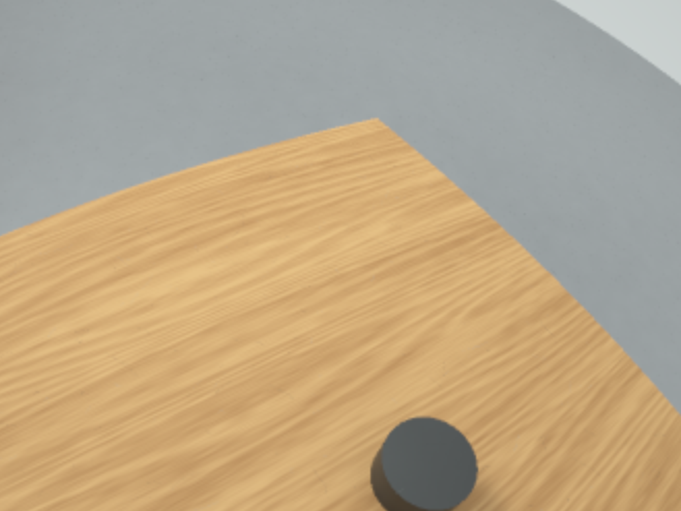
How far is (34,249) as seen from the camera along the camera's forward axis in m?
0.304

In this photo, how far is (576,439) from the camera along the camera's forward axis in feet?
0.937

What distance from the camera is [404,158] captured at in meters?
0.436

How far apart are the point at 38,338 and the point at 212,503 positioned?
0.129 m

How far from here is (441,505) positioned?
0.732ft

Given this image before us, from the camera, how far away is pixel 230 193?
1.208 ft

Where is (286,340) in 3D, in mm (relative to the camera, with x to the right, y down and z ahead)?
(-29, 45, 294)

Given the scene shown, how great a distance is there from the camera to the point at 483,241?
38.6 centimetres

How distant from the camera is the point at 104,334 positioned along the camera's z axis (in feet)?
0.899

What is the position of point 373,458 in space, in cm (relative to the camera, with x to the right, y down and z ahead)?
(1.6, 9.6, 25.6)

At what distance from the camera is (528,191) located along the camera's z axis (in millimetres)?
2107
